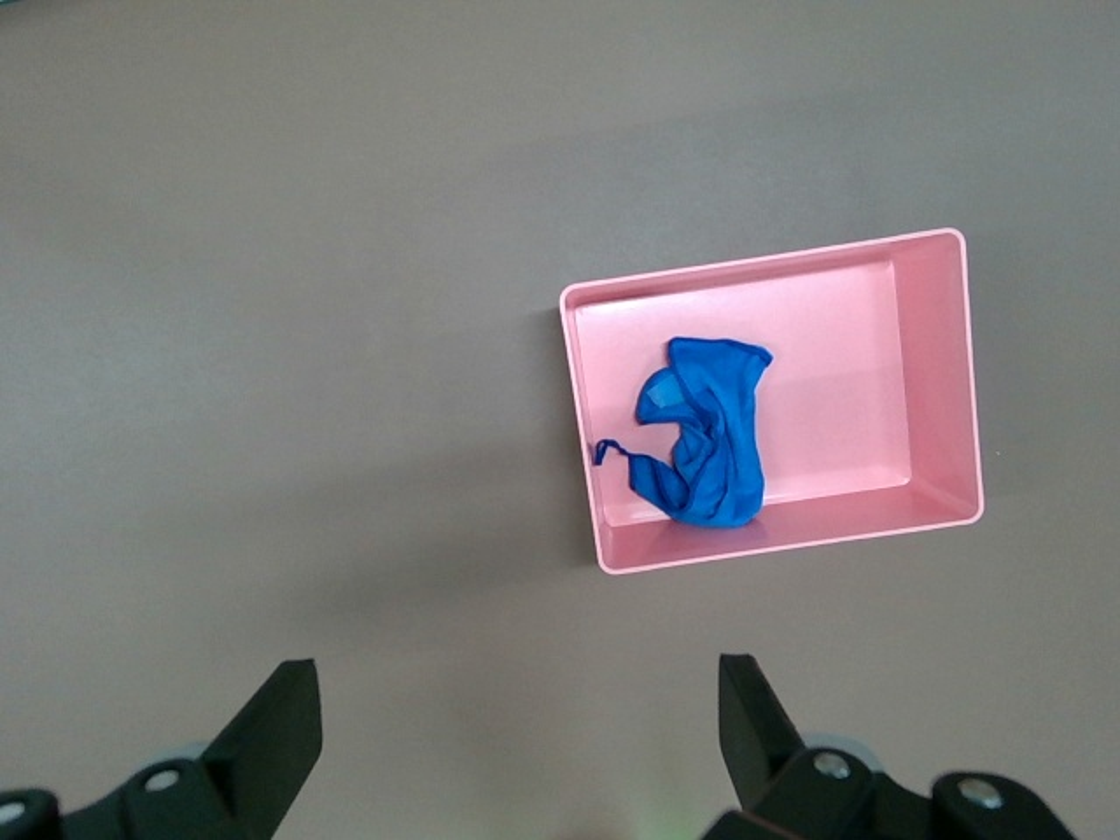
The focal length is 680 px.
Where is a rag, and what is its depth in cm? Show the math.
Location: (709, 438)
Edge pixels: (676, 518), (686, 338)
Apparent size = √((686 − 676)² + (518 − 338)²) = 180 px
True size ≈ 16.9 cm
Distance = focal length × true size ÷ apparent size = 680 × 16.9 ÷ 180 = 63.8 cm
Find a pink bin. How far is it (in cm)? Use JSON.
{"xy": [839, 342], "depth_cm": 63.7}
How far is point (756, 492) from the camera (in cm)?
62.5
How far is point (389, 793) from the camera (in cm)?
71.2
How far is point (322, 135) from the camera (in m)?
0.617
